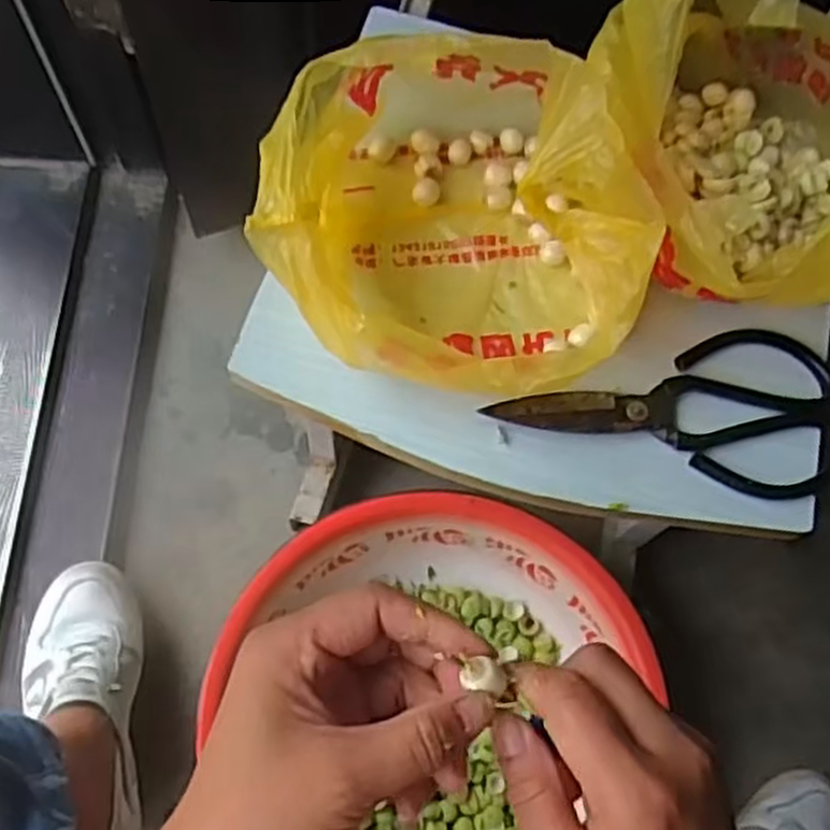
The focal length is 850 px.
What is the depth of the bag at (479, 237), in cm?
46.0
